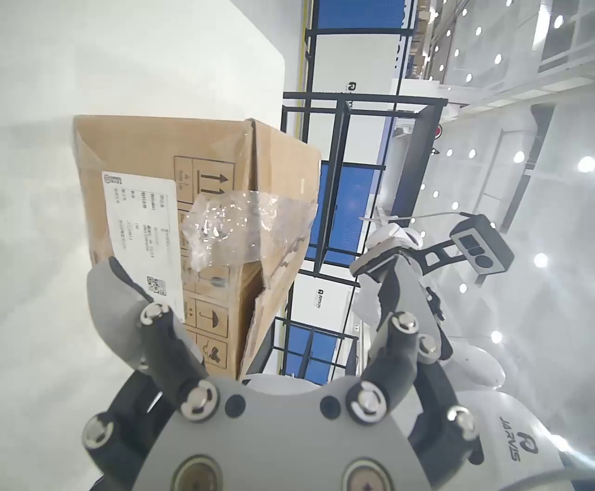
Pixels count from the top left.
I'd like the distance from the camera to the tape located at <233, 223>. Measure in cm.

Somewhere near 15.5 centimetres.

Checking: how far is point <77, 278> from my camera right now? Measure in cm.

Depth: 19.3 centimetres.

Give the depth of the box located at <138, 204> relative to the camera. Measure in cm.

It's roughly 17.6 centimetres from the lens.

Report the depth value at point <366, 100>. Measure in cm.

Roughly 78.7 centimetres from the viewpoint.

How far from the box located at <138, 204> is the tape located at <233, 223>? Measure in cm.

That's roughly 8.6 centimetres.

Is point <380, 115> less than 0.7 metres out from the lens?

No

